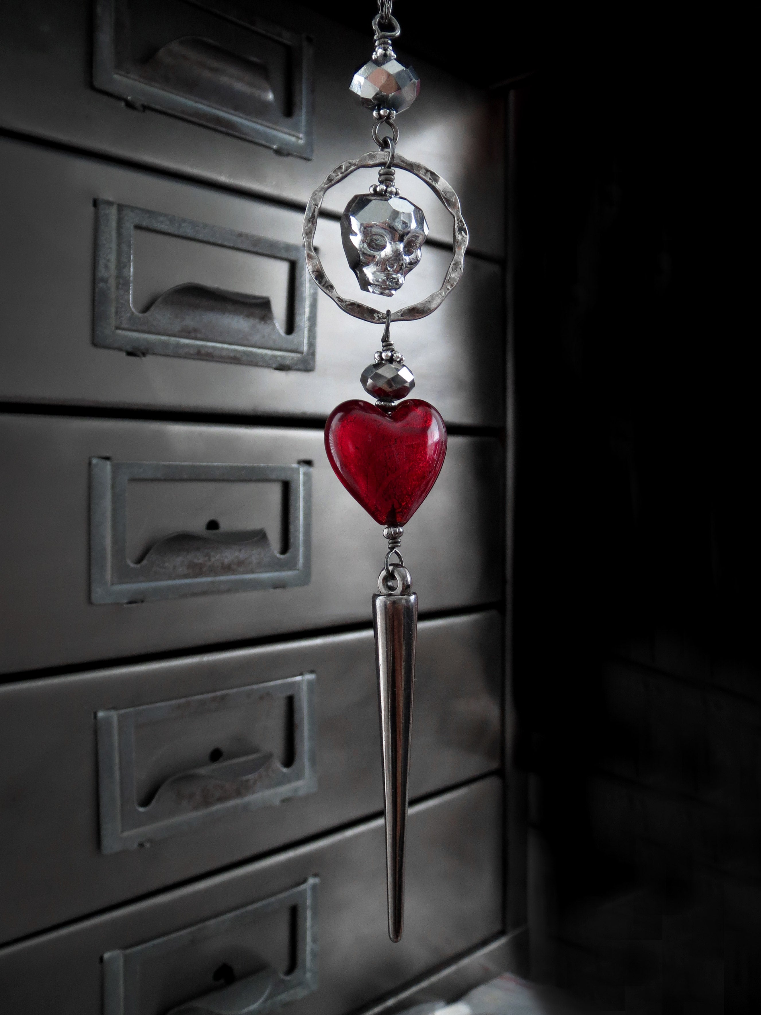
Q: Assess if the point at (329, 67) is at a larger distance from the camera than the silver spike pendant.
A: Yes.
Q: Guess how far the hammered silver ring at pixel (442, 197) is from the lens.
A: The depth is 0.194 meters.
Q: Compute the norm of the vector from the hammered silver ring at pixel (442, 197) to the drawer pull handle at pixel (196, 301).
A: Roughly 0.140 meters in a straight line.
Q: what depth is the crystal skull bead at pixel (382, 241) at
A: Somewhere near 0.187 meters.
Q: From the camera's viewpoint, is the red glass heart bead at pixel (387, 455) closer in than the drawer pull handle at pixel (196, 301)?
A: Yes.
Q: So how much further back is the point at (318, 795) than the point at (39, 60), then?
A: Around 0.074 meters deeper.
